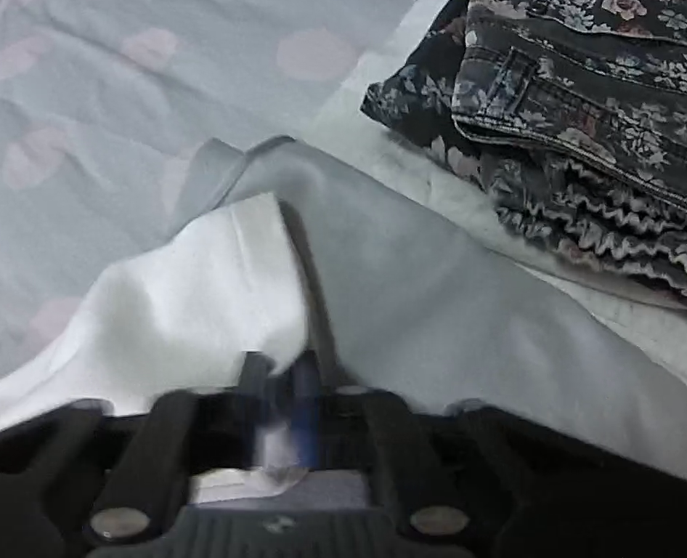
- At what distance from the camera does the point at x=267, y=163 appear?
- 7 in, roughly.
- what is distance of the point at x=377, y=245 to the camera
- I'd estimate 7 in.
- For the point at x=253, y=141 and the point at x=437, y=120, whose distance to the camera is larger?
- That's the point at x=253, y=141.
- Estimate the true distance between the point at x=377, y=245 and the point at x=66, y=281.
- The distance is about 10 in.
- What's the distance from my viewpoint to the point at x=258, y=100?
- The camera is 15 in from the point at x=258, y=100.
